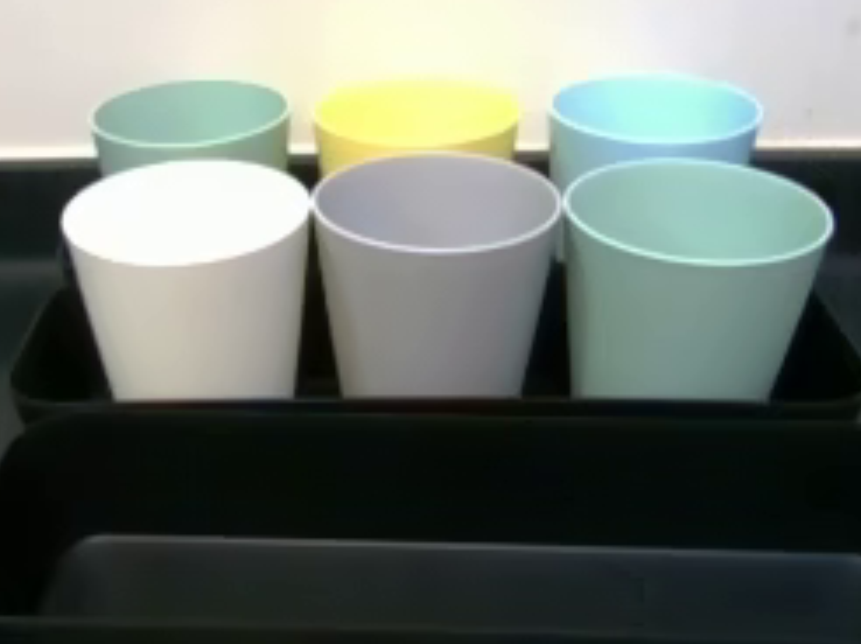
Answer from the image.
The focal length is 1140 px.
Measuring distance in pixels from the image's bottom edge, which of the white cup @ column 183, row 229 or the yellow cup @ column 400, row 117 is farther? the yellow cup
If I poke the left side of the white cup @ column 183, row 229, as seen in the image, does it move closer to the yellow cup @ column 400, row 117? yes
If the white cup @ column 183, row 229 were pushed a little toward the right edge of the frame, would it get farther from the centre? no
